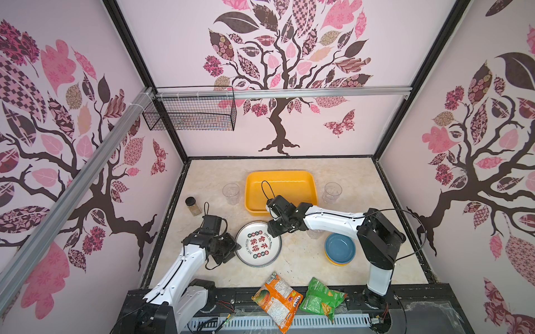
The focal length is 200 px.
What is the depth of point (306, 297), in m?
0.754
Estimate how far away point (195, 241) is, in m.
0.595
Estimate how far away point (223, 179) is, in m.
1.153
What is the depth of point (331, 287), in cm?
79.1
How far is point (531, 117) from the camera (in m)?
0.525
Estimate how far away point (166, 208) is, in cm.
108.0
